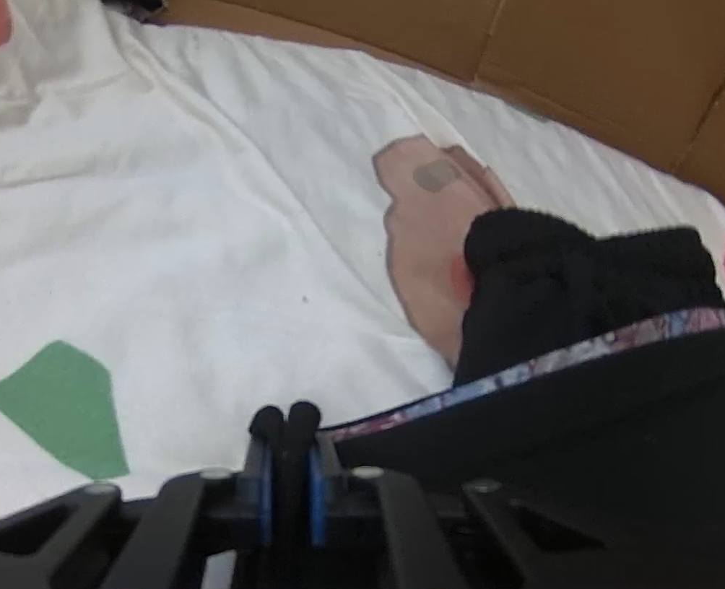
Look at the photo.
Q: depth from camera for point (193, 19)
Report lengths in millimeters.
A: It's roughly 435 millimeters from the lens.
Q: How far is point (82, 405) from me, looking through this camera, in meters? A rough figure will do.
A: Approximately 0.16 meters.
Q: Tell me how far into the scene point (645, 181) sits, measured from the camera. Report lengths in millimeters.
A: Around 405 millimeters.
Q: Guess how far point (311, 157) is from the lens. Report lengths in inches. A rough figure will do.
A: 11 inches, roughly.
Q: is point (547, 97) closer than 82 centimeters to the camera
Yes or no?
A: Yes.
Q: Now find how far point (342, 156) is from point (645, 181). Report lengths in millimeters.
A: Somewhere around 280 millimeters.
